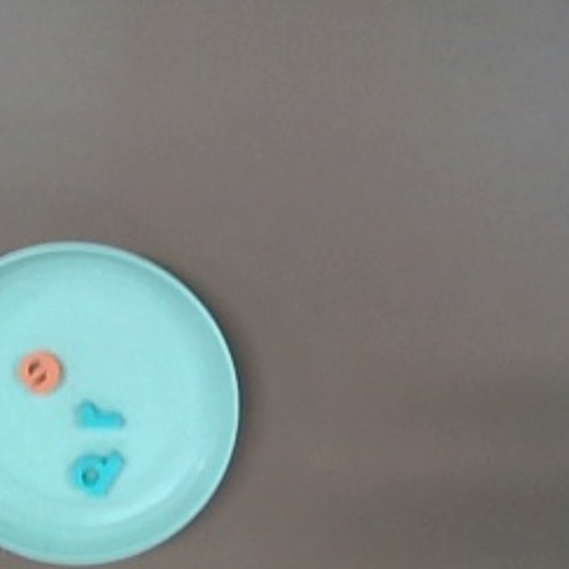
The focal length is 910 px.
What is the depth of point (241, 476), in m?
0.583
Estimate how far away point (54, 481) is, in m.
0.572
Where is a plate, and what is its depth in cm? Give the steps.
Location: (73, 383)
Edges: (74, 243), (74, 563)
Apparent size = 563 − 243 = 320 px
Physical size ≈ 20.1 cm
Depth = focal length × physical size ÷ apparent size = 910 × 20.1 ÷ 320 = 57.2 cm
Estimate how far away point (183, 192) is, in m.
0.554
